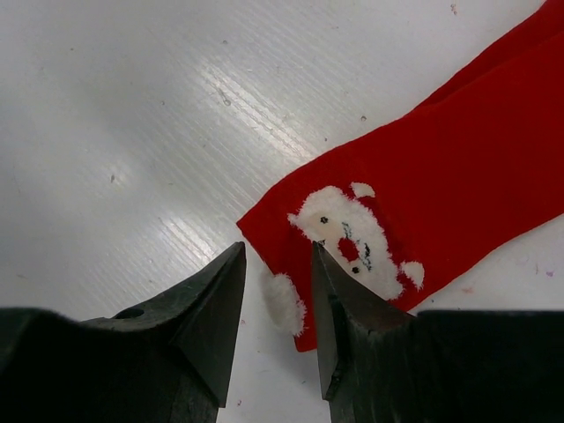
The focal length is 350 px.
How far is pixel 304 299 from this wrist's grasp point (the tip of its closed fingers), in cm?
2.7

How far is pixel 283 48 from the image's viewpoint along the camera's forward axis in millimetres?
188

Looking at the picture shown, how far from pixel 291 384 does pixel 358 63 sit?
0.570 feet

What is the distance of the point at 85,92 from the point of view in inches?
7.72

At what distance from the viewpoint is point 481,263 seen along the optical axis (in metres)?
0.176

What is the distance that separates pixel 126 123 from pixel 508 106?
197mm

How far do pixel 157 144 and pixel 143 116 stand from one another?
0.059 ft

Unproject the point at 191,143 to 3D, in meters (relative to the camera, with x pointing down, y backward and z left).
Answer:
(-0.037, -0.190, 0.054)

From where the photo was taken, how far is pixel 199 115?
0.625ft

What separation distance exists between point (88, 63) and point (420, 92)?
18.7 cm

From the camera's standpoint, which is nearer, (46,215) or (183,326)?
(183,326)

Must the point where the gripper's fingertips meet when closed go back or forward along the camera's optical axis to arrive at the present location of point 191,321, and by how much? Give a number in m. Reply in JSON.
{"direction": "back", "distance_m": 0.074}

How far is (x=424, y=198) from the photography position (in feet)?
0.530

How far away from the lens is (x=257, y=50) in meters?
0.189

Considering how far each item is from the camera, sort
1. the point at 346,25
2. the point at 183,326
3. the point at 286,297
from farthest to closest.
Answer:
the point at 346,25 > the point at 286,297 > the point at 183,326

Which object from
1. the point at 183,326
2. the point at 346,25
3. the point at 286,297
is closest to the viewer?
the point at 183,326

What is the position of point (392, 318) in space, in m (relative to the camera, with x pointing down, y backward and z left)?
(0.023, -0.072, -0.022)

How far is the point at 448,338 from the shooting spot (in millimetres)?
32

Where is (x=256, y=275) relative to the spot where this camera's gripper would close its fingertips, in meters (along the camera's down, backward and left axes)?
(0.016, -0.035, 0.012)

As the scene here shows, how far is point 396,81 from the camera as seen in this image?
18.3cm

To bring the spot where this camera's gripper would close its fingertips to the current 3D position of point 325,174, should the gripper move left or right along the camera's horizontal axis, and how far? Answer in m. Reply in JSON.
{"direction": "right", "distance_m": 0.023}

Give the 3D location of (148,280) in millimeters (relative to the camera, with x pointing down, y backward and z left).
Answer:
(39, -188, 77)

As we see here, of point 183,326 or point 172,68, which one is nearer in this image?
point 183,326

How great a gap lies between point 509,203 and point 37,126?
25.6 centimetres

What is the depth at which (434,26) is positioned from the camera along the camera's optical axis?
7.20 inches

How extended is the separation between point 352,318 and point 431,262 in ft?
0.338

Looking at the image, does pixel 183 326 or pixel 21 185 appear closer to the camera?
pixel 183 326
